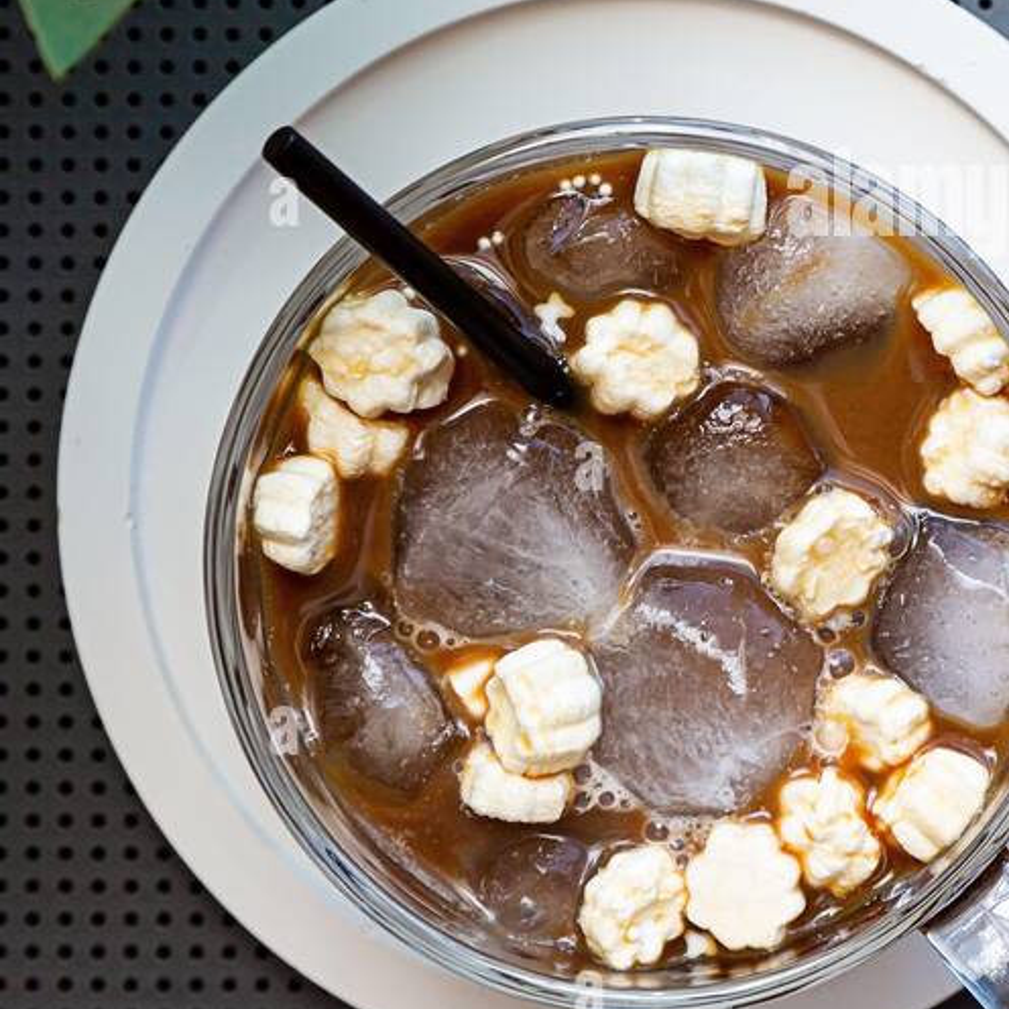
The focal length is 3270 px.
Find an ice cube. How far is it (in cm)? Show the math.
Position in the image: (702, 688)
Edges: (696, 812), (706, 554)
Apparent size = sqrt((706 - 696)^2 + (812 - 554)^2) = 258 px
Physical size ≈ 2.8 cm
Depth = focal length * physical size / apparent size = 3270 * 2.8 / 258 = 35.5 cm
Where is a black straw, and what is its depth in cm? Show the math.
Position in the image: (422, 269)
Edges: (269, 137), (578, 401)
Apparent size = sqrt((578 - 269)^2 + (401 - 137)^2) = 406 px
Physical size ≈ 4.3 cm
Depth = focal length * physical size / apparent size = 3270 * 4.3 / 406 = 34.6 cm
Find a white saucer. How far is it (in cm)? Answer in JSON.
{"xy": [568, 68], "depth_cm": 37.8}
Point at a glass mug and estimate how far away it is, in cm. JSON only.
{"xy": [944, 902], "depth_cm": 35.2}
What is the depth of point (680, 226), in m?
0.35
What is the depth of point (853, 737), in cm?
35.0
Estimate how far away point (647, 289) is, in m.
0.35
